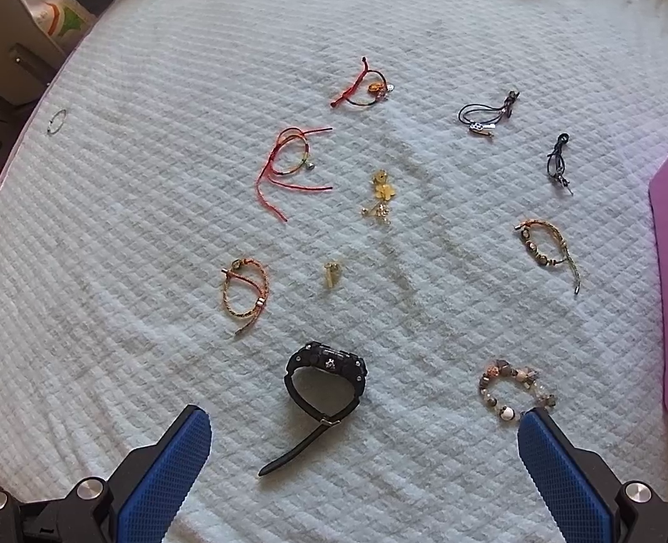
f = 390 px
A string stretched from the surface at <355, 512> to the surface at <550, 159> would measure 17.0 inches.
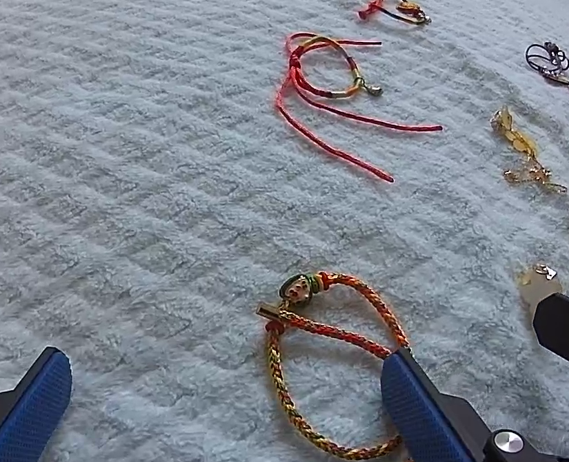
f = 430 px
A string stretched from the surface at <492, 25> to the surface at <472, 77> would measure 6.1 inches.
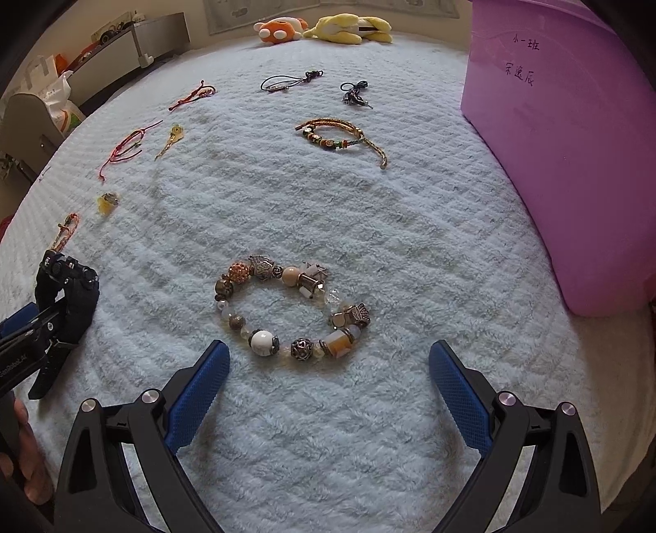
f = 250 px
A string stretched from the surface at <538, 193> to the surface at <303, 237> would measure 7.2 inches.
